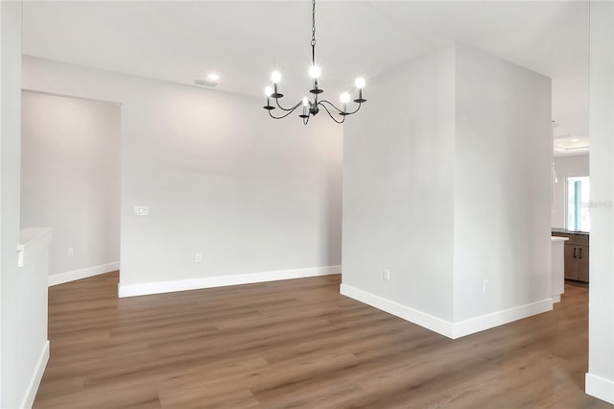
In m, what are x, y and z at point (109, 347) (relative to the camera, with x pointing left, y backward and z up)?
(1.76, -3.12, -1.27)

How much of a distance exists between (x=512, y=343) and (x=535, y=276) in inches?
47.8

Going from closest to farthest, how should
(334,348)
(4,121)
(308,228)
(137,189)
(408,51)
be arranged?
(4,121)
(334,348)
(408,51)
(137,189)
(308,228)

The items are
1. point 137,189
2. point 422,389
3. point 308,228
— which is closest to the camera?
point 422,389

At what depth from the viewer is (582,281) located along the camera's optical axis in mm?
5727

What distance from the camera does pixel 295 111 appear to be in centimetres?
594

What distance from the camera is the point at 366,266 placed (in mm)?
4531

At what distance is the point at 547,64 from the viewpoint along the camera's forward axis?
12.6ft

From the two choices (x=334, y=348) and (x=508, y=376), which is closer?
(x=508, y=376)

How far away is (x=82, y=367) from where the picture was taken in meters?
2.72

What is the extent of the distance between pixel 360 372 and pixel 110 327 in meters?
2.59

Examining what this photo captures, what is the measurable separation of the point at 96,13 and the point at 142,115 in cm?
180

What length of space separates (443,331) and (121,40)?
4409 millimetres

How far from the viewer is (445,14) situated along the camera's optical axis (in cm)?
294

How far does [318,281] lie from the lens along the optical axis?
5.77 metres

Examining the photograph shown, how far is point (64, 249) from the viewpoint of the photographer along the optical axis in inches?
219

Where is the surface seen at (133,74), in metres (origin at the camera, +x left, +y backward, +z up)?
(2.29, -4.62, 1.72)

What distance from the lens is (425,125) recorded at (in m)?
3.70

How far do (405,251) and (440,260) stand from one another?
0.48 meters

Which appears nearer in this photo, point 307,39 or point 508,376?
point 508,376

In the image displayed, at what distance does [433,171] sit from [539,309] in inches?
86.5

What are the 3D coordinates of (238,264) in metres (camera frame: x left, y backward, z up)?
(1.08, -5.51, -0.95)

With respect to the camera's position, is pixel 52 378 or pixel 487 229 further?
pixel 487 229
